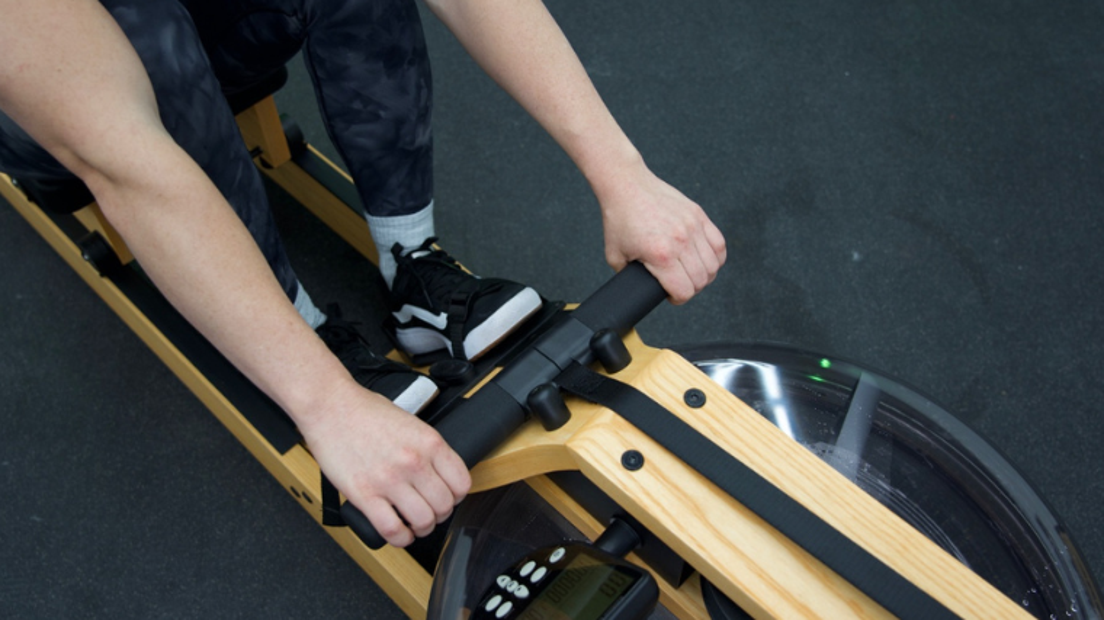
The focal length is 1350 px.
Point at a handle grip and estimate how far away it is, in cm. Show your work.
Location: (530, 373)
Edges: (353, 530), (650, 275)
Apparent size = sqrt((650 - 353)^2 + (530 - 275)^2) = 391 px
True size: about 34.4 cm
Depth = focal length * true size / apparent size = 1350 * 34.4 / 391 = 118.8 cm
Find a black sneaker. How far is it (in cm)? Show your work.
Location: (452, 304)
Edges: (391, 289), (523, 321)
Apparent size = sqrt((523 - 391)^2 + (321 - 289)^2) = 136 px
True size: about 14.8 cm
Depth = focal length * true size / apparent size = 1350 * 14.8 / 136 = 146.9 cm
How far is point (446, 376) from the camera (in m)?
1.353
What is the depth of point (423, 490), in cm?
111.8
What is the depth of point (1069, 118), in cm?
202.4
